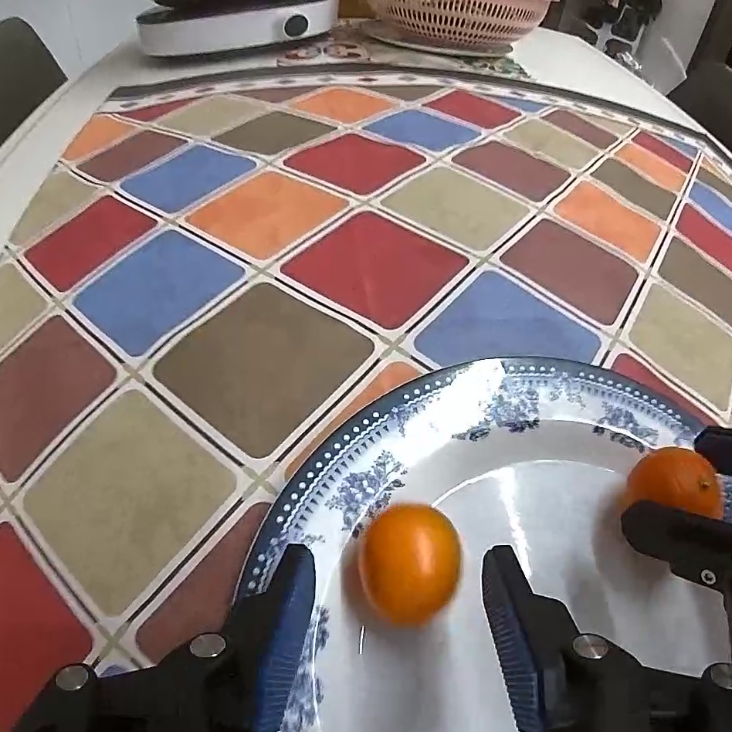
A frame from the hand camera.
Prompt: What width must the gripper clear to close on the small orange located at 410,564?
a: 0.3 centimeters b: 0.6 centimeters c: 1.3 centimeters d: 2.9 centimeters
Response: d

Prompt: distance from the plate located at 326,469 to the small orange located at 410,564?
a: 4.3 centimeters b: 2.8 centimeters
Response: a

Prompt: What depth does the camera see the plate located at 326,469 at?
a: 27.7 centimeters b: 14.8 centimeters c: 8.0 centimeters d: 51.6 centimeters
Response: b

